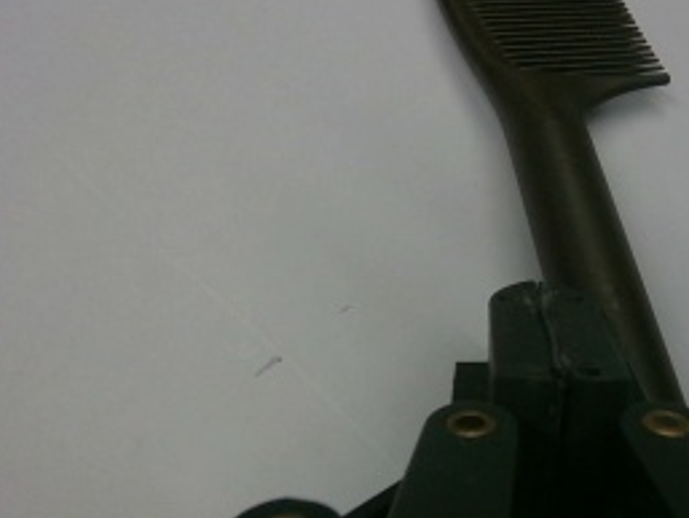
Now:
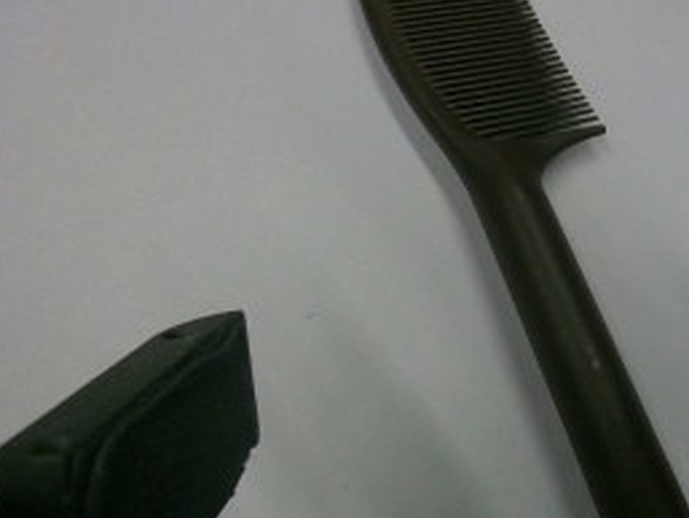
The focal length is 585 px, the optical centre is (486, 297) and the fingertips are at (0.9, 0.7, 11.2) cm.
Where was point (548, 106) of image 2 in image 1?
[605, 51]
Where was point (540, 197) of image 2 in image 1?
[578, 129]
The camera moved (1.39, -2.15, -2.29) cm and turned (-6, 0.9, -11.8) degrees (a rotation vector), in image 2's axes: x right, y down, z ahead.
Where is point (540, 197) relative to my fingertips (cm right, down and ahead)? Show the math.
In image 1: (578, 129)
Lens distortion: small
Without the rotation = (578, 129) rotated by (6, -0.9, 11.8) degrees = (612, 84)
Shift in y = 84 - 197 = -113 px
Pixels from centre = 84 - 297 = -213 px
Depth = (focal length * move down - pixels from centre * move ahead) / shift = (585 * (-2.15) - (-213) * (-2.29)) / (-113) = (-1257.75 - 487.77) / (-113) = -1745.52 / (-113) = 15.4 cm
Right of the camera = (x - centre x) * depth / focal length = (540 - 486) * 15.4 / 585 = 1.4 cm
Down from the camera = (y - centre y) * depth / focal length = (197 - 297) * 15.4 / 585 = -2.6 cm
From the fingertips = (right, down, depth) - fingertips = (1.4, -2.6, 15.4) - (0.9, 0.7, 11.2) = (0.5, -3.3, 4.2) cm
Would closing now pinch that exact spot? no
